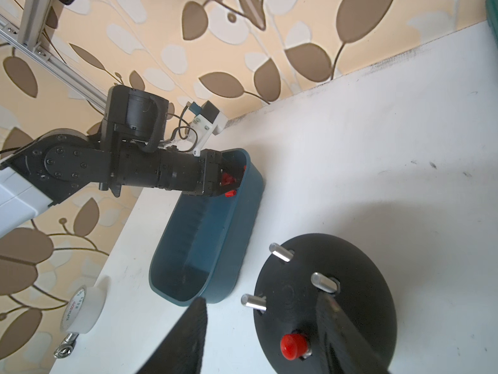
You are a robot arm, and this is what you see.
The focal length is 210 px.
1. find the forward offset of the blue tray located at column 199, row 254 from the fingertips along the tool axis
25.0 centimeters
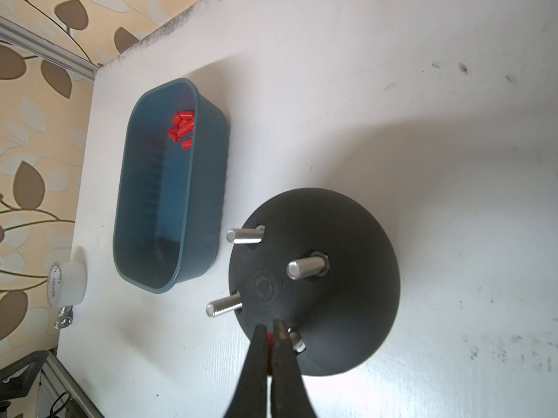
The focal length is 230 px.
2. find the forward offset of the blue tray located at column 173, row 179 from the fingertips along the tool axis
29.6 centimeters
